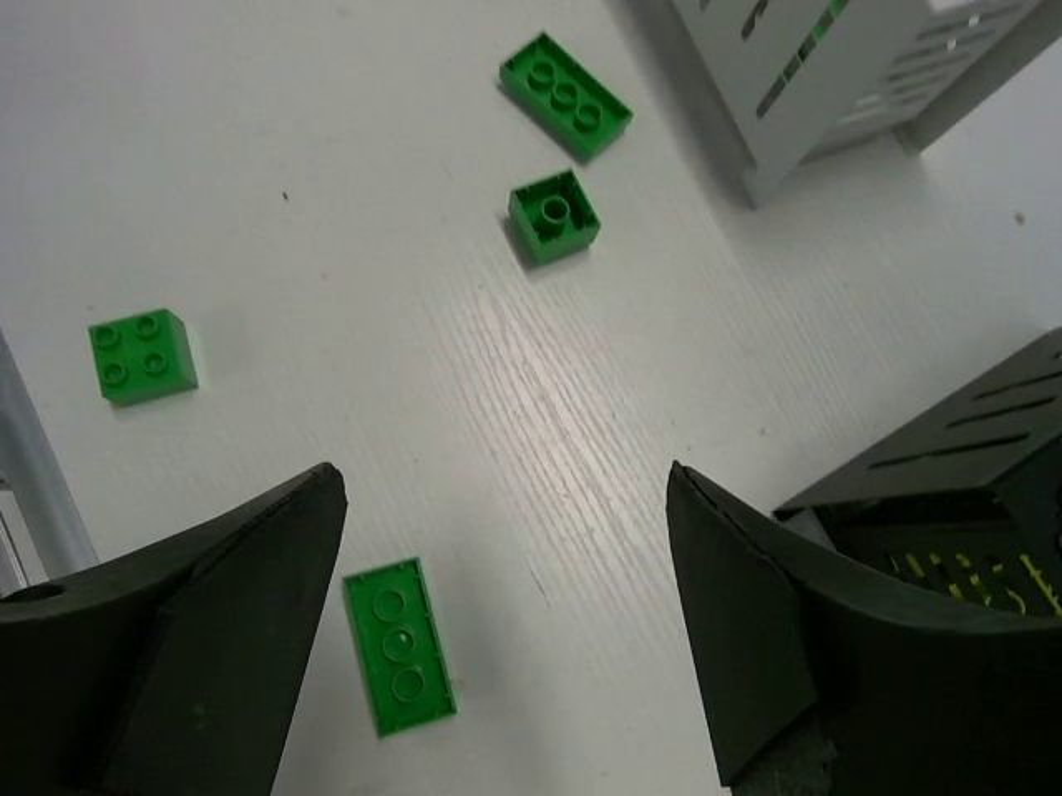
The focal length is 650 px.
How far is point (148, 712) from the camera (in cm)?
7.4
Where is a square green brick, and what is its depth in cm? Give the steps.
Location: (141, 352)
Endpoints: (132, 317), (152, 398)
Size in the image = √((152 - 132)² + (398 - 317)²) = 83 px
Real size ≈ 3.4 cm
Depth = focal length · real size / size in the image = 650 · 3.4 / 83 = 26.6 cm
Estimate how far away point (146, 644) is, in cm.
7.4
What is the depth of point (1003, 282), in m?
0.34
